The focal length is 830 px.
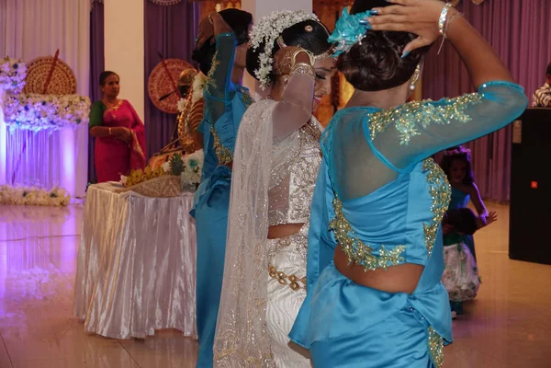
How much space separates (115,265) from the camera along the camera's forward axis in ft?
16.1

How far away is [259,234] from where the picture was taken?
109 inches

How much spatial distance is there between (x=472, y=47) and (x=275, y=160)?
3.45 ft

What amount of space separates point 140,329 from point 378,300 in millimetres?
3193

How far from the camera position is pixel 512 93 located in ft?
6.14

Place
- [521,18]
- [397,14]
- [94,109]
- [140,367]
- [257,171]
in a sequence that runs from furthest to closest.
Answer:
[521,18] → [94,109] → [140,367] → [257,171] → [397,14]

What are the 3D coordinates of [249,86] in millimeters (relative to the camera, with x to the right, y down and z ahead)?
(-158, -586, 5047)

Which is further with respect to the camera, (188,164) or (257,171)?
(188,164)

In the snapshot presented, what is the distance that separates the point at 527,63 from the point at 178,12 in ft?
17.0

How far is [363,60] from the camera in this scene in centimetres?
205

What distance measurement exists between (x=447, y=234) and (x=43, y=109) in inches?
294

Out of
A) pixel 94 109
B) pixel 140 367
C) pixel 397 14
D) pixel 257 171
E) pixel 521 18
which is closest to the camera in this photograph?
pixel 397 14

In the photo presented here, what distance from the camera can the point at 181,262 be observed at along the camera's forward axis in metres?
5.05

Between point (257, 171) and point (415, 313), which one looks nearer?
point (415, 313)

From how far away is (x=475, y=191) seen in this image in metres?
5.82

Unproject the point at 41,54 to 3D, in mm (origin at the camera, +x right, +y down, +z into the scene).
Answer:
(-3432, -1895, 12250)

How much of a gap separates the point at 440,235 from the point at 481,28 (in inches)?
418

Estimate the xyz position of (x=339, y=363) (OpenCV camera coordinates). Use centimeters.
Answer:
(16, 45, 208)

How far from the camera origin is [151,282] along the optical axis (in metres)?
4.98

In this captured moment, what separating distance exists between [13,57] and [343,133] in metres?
11.1

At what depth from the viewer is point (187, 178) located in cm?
494

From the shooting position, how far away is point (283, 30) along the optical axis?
312cm
